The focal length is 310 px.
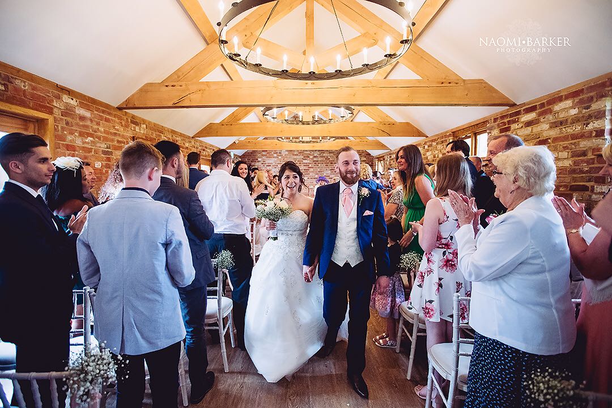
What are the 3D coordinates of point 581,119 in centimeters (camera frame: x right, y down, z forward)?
(299, -92, 339)

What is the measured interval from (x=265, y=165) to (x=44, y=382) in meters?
12.5

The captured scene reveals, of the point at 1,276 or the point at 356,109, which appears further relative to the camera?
the point at 356,109

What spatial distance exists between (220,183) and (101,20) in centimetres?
215

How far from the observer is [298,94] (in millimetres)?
4855

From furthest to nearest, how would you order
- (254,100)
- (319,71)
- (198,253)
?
(319,71)
(254,100)
(198,253)

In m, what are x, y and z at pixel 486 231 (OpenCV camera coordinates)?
(0.78, 0.12, 1.36)

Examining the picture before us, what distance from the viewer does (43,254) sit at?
151 centimetres

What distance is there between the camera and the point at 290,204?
2.84 m

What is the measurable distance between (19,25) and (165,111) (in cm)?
331

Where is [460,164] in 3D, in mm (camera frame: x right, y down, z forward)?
(1016, -259, 2057)

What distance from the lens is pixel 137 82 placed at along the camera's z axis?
4633mm

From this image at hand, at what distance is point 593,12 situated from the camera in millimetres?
2701

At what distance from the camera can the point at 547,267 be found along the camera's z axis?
120cm

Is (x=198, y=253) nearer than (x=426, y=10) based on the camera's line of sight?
Yes

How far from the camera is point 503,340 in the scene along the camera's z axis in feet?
4.21

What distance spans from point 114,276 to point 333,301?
1504 millimetres

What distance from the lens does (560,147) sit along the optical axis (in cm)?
365

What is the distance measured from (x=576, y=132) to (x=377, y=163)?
999cm

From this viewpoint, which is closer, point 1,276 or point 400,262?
point 1,276

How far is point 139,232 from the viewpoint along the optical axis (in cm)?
142

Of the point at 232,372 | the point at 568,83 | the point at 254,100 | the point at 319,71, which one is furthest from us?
the point at 319,71

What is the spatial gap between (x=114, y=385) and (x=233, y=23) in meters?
5.15
